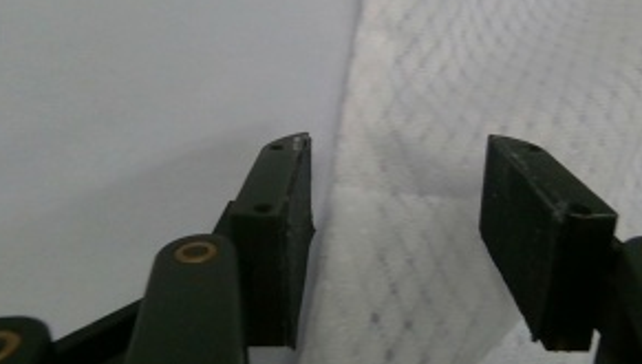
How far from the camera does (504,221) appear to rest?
87 millimetres

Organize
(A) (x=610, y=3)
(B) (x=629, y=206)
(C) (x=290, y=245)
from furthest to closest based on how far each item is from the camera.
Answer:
(A) (x=610, y=3) → (B) (x=629, y=206) → (C) (x=290, y=245)

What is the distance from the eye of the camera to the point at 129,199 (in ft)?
0.36

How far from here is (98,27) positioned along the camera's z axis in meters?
0.12

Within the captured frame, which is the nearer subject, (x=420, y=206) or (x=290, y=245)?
(x=290, y=245)

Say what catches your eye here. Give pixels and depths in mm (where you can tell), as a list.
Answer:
- pale table cover (104,45): 118 mm
- mesh laundry bag (590,45)

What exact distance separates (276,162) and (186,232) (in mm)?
35

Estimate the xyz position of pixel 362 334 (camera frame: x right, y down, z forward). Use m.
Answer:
(0.008, 0.029, 0.093)

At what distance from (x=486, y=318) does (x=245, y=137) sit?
0.225ft

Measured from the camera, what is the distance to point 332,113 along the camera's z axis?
12.5 centimetres

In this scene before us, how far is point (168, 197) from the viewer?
111 mm

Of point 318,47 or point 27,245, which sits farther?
point 318,47

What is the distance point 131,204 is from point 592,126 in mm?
124

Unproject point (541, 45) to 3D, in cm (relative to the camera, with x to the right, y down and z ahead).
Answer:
(7.1, -4.4, 14.9)

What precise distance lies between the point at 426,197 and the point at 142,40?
0.08 meters

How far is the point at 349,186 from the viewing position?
10.2 cm

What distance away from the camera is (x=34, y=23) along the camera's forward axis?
11.6 cm

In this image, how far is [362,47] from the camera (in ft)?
0.43
